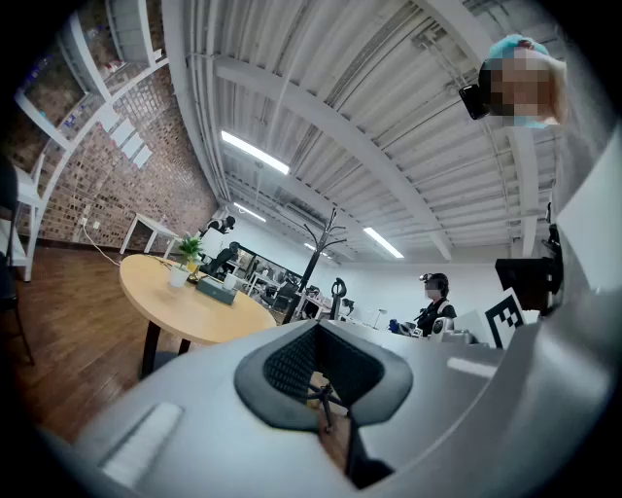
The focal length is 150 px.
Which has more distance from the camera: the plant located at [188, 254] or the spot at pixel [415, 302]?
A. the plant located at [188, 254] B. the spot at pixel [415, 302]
B. the spot at pixel [415, 302]

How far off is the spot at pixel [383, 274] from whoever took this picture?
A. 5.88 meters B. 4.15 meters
B. 4.15 meters

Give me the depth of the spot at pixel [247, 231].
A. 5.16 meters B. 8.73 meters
A. 5.16 meters

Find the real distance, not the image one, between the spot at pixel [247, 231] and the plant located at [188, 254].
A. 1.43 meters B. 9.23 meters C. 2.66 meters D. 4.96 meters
D. 4.96 meters

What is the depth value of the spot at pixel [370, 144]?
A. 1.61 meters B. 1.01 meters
A. 1.61 meters

